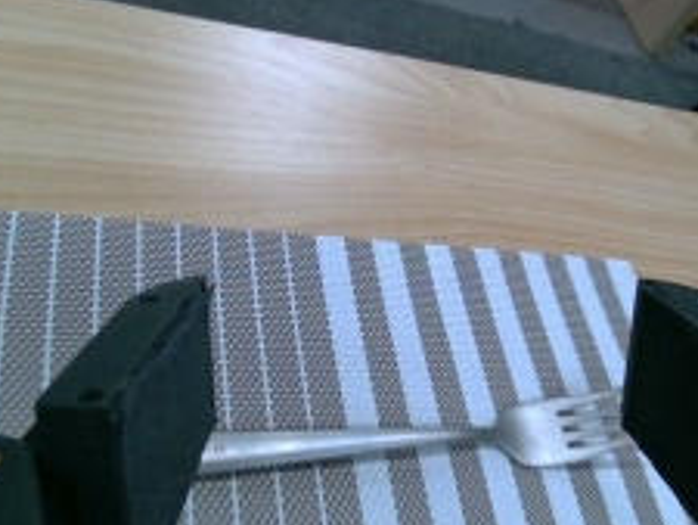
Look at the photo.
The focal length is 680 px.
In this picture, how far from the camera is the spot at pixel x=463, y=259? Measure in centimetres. About 27.2 centimetres.
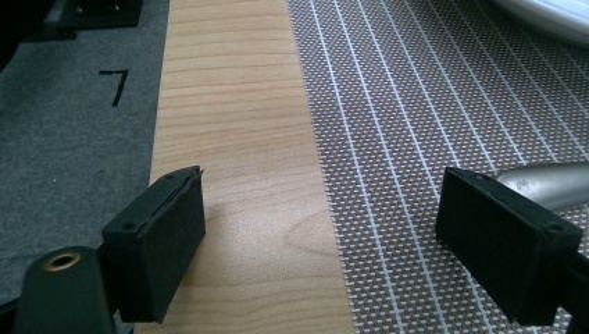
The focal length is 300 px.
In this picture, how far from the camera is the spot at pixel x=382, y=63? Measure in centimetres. About 14.0 centimetres.
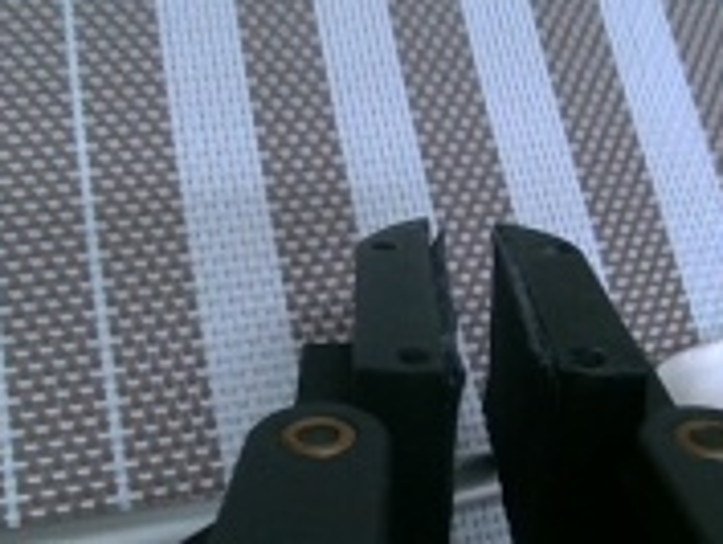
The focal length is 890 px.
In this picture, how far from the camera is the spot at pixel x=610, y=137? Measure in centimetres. About 13.3 centimetres.
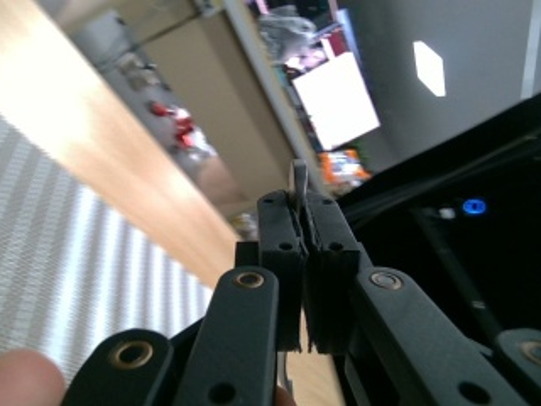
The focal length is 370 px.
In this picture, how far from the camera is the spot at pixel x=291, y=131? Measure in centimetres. About 174.3 centimetres.
